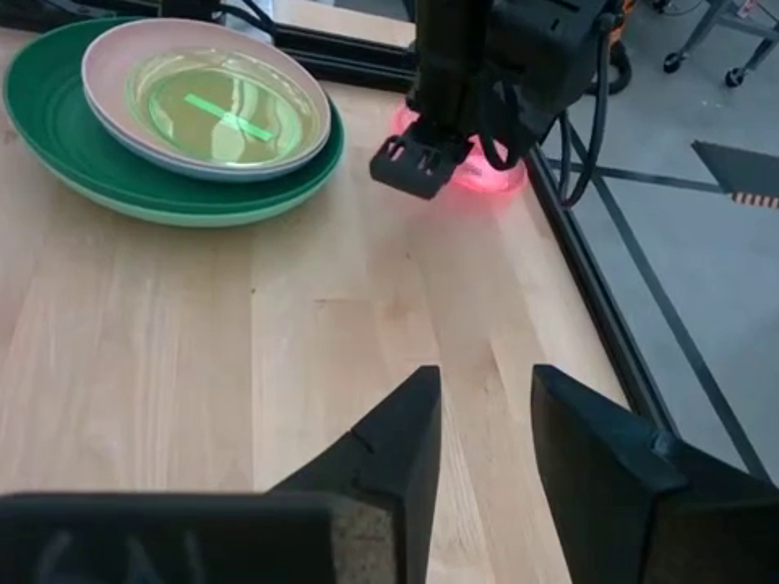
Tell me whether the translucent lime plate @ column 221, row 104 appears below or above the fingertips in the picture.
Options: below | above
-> above
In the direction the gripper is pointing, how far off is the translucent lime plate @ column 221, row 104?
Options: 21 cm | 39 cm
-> 39 cm
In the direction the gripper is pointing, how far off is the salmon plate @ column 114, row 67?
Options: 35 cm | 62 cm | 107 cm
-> 35 cm
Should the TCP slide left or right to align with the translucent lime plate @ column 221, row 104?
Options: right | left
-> left
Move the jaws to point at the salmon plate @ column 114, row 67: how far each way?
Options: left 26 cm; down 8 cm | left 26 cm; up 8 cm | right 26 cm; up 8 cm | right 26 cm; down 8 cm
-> left 26 cm; up 8 cm
